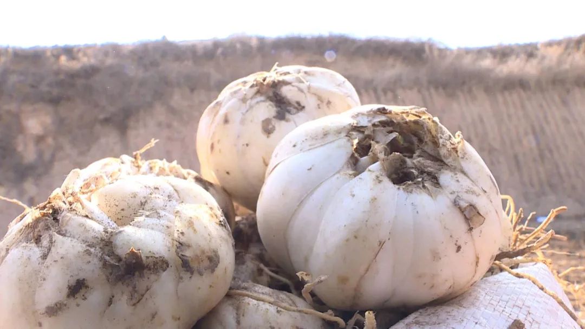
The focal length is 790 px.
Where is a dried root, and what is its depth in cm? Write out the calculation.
Location: (287, 308)
Opposite edges: (229, 290), (344, 322)
Apparent span = √((344 − 229)² + (322 − 290)²) = 119 px
Physical span ≈ 3.0 cm
Distance from the camera = focal length × physical span / apparent span = 790 × 3.0 / 119 = 19.9 cm
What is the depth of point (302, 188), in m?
0.207
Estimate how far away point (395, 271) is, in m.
0.196
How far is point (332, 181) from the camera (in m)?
0.203
